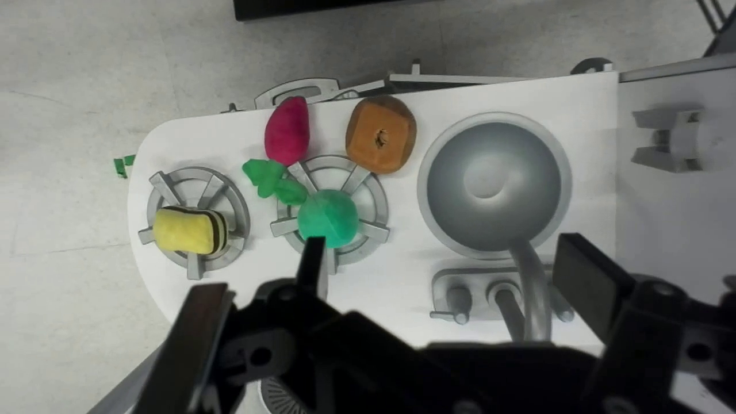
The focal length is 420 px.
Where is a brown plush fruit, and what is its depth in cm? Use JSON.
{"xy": [382, 127], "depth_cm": 42.3}
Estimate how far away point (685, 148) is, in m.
0.325
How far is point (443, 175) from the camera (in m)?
0.478
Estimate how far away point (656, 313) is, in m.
0.101
